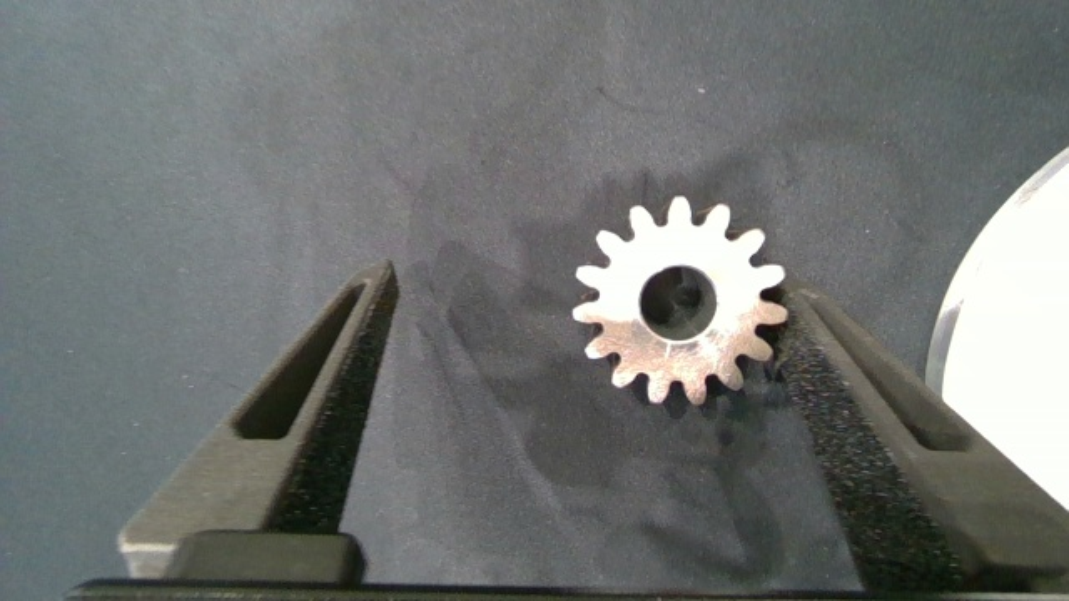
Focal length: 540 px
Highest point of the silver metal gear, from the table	2.0 centimeters
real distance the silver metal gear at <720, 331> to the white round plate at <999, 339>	6.6 centimeters
